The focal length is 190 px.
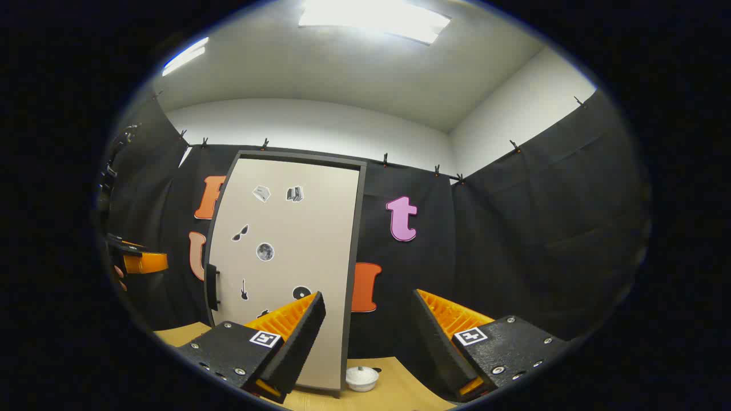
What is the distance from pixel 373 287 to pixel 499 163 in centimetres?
116.9

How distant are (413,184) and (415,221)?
0.324m

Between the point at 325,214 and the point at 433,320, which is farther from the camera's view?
the point at 325,214

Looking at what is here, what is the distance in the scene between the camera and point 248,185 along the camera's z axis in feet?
1.360

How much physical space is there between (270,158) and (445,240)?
108.8 centimetres

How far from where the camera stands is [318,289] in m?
0.373

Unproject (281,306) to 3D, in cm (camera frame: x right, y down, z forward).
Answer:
(-20.1, 25.5, 33.8)

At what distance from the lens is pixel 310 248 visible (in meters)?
0.404

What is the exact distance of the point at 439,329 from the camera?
3.18 inches

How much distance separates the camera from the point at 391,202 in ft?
3.893

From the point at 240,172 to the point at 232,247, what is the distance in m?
0.238

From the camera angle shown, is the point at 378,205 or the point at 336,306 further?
the point at 378,205

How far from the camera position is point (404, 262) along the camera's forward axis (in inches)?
41.16

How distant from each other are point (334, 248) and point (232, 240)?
10.39 inches

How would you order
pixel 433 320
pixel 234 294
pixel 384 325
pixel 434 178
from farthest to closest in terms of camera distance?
1. pixel 434 178
2. pixel 384 325
3. pixel 234 294
4. pixel 433 320

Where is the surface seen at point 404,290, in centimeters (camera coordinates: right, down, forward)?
(22.1, 54.9, 98.2)

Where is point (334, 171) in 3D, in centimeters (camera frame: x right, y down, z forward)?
(-8.8, -12.0, 48.7)

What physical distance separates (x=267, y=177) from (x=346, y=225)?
262 mm

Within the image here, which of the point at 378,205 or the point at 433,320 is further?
the point at 378,205

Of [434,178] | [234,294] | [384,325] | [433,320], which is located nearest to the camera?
[433,320]

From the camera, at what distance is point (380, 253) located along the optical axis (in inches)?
41.19

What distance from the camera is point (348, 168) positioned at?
1.657 feet

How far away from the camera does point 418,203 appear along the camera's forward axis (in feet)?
3.975
